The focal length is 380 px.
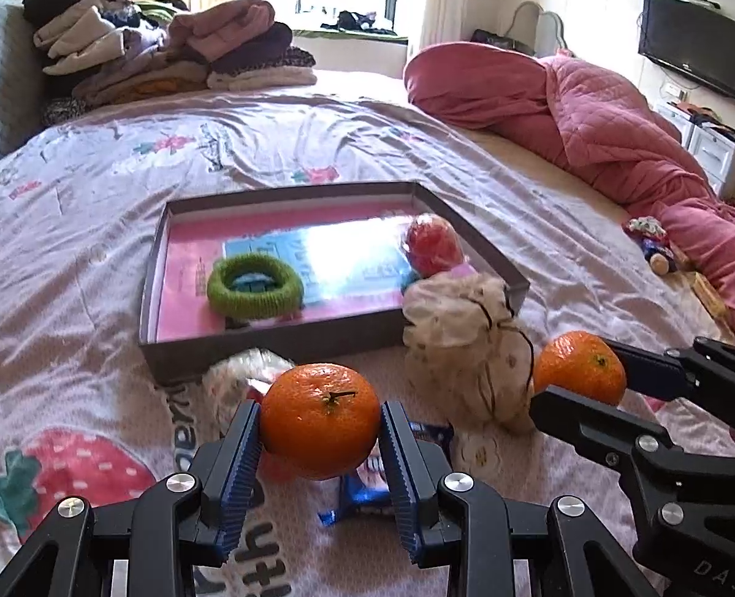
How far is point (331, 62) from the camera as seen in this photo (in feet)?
8.279

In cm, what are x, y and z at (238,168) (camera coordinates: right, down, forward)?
(-18.3, -19.2, 50.5)

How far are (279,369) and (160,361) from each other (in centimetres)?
9.0

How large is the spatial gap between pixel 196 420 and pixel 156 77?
4.180 feet

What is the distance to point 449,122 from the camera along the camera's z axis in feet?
2.903

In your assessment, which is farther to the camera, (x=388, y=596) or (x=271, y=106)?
(x=271, y=106)

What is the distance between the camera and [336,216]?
1.374 feet

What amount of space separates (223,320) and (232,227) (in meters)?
0.151

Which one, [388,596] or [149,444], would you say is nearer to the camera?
[388,596]

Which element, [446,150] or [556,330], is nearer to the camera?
[556,330]

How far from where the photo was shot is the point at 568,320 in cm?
32.9

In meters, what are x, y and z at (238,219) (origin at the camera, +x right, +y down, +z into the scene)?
(-0.141, -0.089, 0.395)

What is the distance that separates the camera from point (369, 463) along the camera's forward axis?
0.176 metres

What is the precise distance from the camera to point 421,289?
245mm

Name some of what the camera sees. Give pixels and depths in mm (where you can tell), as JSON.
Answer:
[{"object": "grey box lid", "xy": [268, 343]}, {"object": "pink quilt", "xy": [605, 125], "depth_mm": 631}, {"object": "red wrapped ball", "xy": [431, 245], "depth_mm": 306}, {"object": "green hair ring", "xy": [253, 285]}, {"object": "blue snack packet", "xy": [366, 496], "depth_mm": 161}, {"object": "cream drawstring pouch", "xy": [464, 353], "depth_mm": 220}]

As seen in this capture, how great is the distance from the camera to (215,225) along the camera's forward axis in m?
0.380

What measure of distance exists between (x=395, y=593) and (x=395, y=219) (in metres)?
0.370

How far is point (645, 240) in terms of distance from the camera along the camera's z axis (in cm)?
50.9
